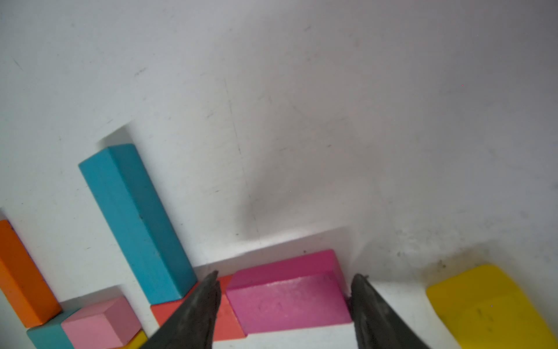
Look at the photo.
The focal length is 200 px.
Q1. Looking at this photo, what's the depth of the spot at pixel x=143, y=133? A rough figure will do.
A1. approx. 4 inches

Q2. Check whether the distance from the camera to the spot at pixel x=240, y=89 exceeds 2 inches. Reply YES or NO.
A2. YES

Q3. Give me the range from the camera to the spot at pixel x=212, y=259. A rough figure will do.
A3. approx. 5 inches

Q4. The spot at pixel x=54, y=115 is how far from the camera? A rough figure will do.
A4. approx. 5 inches

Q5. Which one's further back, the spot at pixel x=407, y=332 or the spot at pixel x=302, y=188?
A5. the spot at pixel x=302, y=188

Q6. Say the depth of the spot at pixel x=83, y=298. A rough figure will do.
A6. approx. 6 inches

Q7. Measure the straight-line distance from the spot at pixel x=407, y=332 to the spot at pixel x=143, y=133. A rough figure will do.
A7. approx. 6 inches

